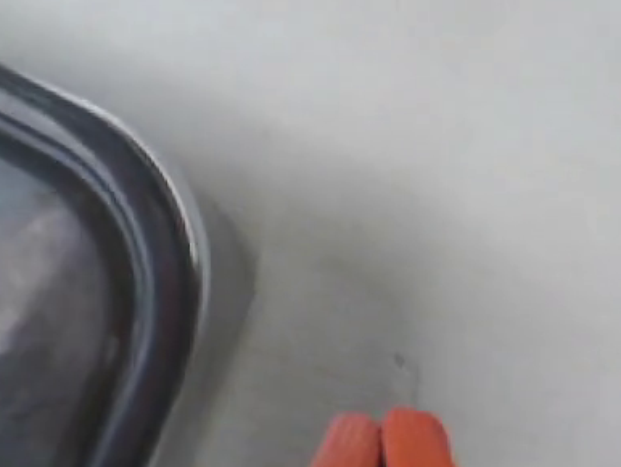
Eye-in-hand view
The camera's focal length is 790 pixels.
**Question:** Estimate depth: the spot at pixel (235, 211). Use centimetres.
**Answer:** 23.3

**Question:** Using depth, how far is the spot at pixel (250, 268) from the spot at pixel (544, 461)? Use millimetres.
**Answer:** 98

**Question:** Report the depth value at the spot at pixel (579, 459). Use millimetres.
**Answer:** 203

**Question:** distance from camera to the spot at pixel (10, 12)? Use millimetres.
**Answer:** 255

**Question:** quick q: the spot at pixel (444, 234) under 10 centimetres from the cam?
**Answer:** no

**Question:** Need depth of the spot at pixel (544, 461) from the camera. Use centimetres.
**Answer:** 20.5

